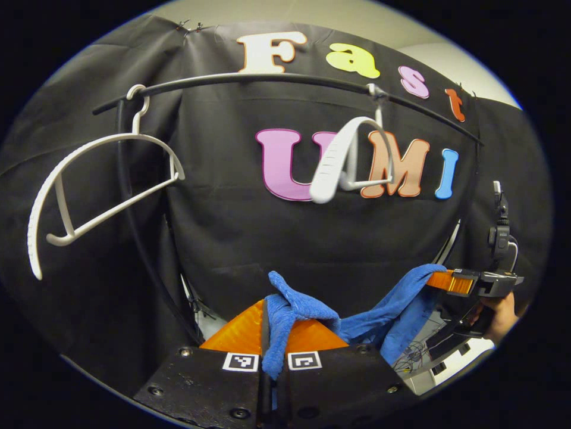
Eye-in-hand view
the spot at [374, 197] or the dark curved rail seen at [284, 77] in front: dark curved rail seen at [284, 77]
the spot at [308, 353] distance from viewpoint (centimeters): 6
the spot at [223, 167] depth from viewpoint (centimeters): 59
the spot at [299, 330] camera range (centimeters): 9
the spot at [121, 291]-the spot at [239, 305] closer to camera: spot at [121, 291]
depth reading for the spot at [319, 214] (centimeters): 69
